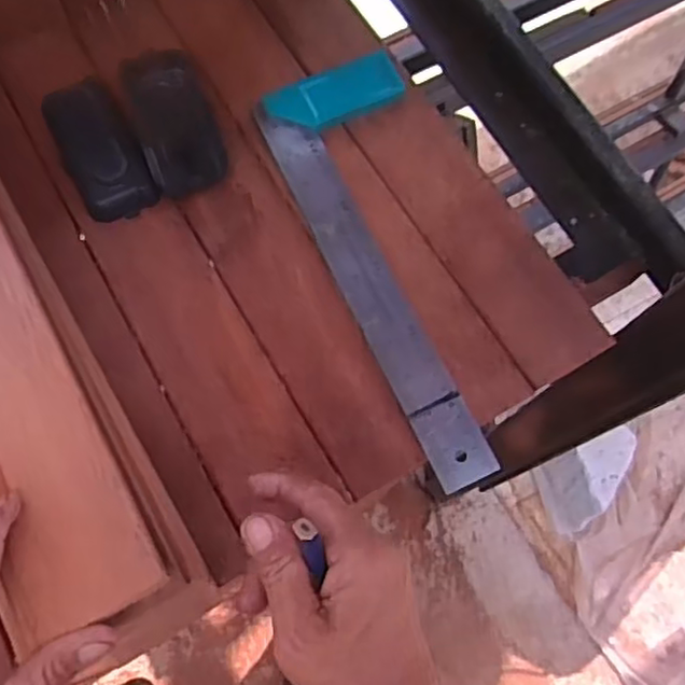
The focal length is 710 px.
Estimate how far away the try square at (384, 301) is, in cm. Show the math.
Edges: (306, 77), (499, 466)
Real size ~ 28.6 cm
Size in the image = sqrt((499 - 306)**2 + (466 - 77)**2) = 434 px
Distance = focal length * real size / size in the image = 710 * 28.6 / 434 = 46.8 cm
